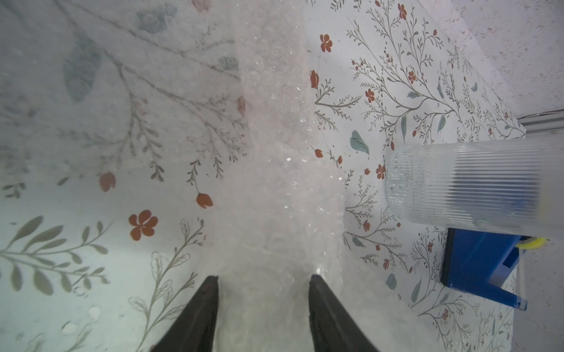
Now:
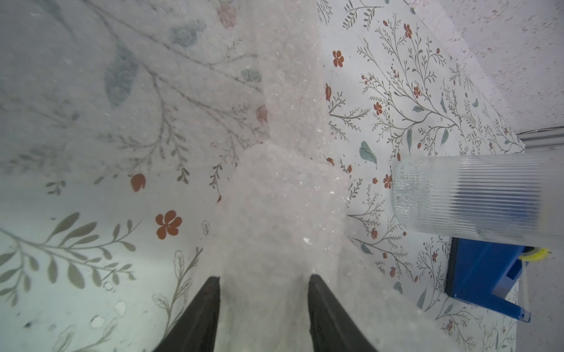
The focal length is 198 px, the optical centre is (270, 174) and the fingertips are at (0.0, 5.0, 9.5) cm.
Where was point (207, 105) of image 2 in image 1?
[180, 96]
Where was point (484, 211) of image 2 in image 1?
[481, 201]
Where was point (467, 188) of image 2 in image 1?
[463, 176]
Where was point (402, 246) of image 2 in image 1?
[396, 238]
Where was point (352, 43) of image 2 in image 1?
[341, 25]
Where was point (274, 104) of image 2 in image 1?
[252, 93]
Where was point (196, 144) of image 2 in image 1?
[170, 139]
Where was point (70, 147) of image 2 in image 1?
[27, 147]
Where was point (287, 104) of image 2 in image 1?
[267, 93]
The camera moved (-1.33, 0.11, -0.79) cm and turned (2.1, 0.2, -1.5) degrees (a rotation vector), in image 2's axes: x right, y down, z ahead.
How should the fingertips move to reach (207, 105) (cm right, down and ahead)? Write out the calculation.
In image 1: (180, 96)
Lens distortion: small
With the camera's turn undone = (180, 96) rotated by (-2.1, -0.2, 1.5) degrees = (182, 102)
Disparity in x = 182 - 207 = -25 px
Pixels from centre = 182 - 270 = -88 px
Depth = (focal length · move right - pixels from centre · move ahead) / disparity = (198 · (-1.33) - (-88) · (-0.79)) / (-25) = (-263.34 - 69.52) / (-25) = -332.86 / (-25) = 13.3 cm
Right of the camera ≈ -4.2 cm
Down from the camera ≈ -4.4 cm
From the fingertips = (right, down, depth) - fingertips = (-4.2, -4.4, 13.3) - (0.0, 5.0, 9.5) = (-4.2, -9.4, 3.8) cm
Would the fingertips close on that exact spot? no
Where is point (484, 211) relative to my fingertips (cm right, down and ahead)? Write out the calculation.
In image 1: (481, 201)
Lens distortion: small
With the camera's turn undone = (481, 201) rotated by (-2.1, -0.2, 1.5) degrees = (480, 214)
Disparity in x = 480 - 484 = -4 px, too small to triangulate
Depth ≈ 17.1 cm
Right of the camera ≈ 18.8 cm
Down from the camera ≈ 3.1 cm
From the fingertips = (right, down, depth) - fingertips = (18.8, 3.1, 17.1) - (0.0, 5.0, 9.5) = (18.8, -1.9, 7.6) cm
Would the fingertips close on that exact spot? no
